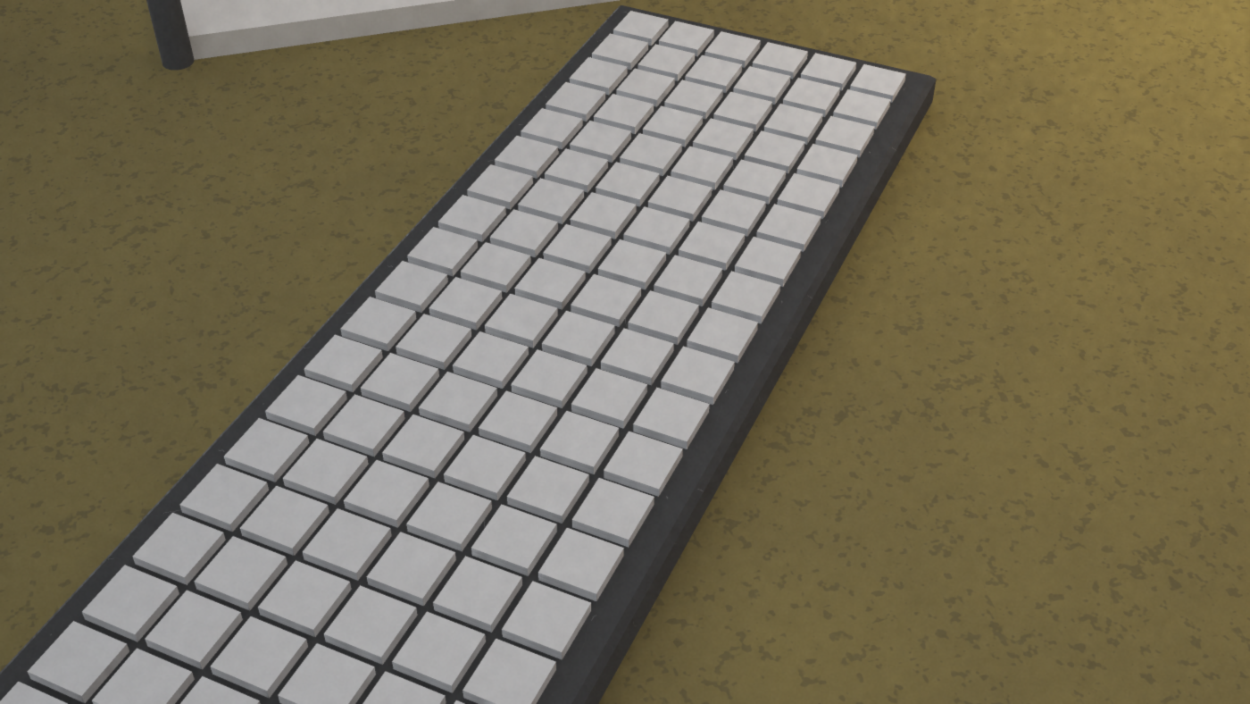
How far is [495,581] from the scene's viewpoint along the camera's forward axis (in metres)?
0.358

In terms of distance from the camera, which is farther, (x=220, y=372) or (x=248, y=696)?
(x=220, y=372)

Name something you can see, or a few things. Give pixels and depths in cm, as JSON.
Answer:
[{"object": "keyboard", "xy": [508, 398], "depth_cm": 40.5}]

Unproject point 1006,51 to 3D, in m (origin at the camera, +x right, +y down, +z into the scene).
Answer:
(0.152, -0.119, 0.575)

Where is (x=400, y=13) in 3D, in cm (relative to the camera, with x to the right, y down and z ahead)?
(-9.0, -13.6, 58.3)

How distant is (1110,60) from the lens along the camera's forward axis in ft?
1.870

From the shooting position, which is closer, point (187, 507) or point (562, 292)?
point (187, 507)

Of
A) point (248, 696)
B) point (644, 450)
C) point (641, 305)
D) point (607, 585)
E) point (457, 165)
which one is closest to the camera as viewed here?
point (248, 696)

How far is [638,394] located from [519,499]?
0.050 meters

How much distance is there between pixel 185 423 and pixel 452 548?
0.340 feet

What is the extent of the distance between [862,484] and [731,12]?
0.867ft

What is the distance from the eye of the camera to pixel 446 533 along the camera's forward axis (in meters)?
0.369

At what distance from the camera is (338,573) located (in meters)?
0.363

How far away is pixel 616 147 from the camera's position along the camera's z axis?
0.496 m

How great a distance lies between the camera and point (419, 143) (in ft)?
1.733

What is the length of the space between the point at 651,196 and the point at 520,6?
15.5 cm

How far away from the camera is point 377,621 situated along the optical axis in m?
0.349

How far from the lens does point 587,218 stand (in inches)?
18.37
